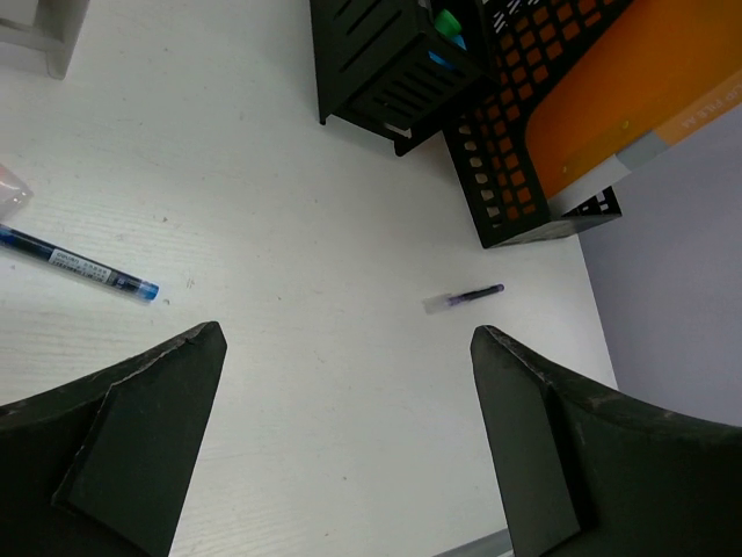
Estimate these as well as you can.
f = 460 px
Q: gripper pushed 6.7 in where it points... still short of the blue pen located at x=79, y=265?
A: No
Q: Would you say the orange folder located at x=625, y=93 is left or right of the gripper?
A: From what I can see, right.
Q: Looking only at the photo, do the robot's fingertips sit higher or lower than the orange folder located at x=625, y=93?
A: The robot's fingertips are lower in the photo.
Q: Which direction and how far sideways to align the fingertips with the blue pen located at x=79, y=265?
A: Just about 6.0 in left.
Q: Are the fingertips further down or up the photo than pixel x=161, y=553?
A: In the photo, the fingertips appear further up.
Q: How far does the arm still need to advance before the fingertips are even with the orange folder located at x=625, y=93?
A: 13.3 in.
